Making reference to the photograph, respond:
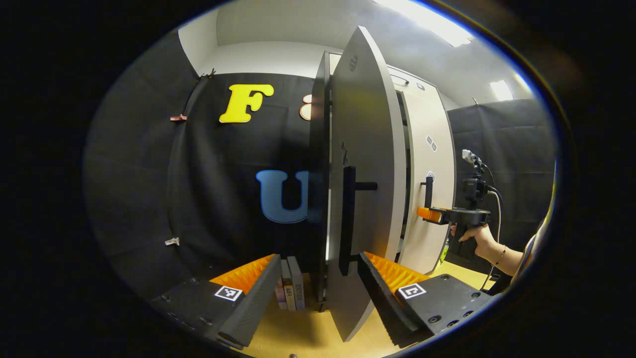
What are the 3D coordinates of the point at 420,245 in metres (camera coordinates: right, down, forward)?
(0.386, 0.272, 0.460)

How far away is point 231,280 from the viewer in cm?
7.8

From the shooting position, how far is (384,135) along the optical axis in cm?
15.6

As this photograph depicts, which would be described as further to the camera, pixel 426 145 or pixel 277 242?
pixel 277 242

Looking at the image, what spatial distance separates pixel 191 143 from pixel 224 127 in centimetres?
21.0

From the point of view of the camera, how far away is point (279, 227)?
814mm

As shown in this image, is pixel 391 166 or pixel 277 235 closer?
pixel 391 166

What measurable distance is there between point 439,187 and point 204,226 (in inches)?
42.52

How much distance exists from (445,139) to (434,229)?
1.343 ft

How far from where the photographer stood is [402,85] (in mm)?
438

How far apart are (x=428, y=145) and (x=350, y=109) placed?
365 mm

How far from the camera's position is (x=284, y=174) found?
0.820 metres

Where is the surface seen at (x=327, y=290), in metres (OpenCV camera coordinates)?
(0.036, 0.456, 0.462)

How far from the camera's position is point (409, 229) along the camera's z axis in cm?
43.9

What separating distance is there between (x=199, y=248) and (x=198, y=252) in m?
0.038

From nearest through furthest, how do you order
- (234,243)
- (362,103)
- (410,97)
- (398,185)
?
(398,185) < (362,103) < (410,97) < (234,243)

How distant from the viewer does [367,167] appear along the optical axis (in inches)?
8.01

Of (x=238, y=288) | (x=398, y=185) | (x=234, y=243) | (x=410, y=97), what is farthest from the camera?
(x=234, y=243)

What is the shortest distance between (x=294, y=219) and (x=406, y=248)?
0.591 m

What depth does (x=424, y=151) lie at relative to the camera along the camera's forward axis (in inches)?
16.96

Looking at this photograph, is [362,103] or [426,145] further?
[426,145]

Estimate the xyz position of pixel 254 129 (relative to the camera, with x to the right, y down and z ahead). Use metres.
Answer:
(-0.332, -0.317, 0.746)

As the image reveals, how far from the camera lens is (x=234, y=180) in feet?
2.362
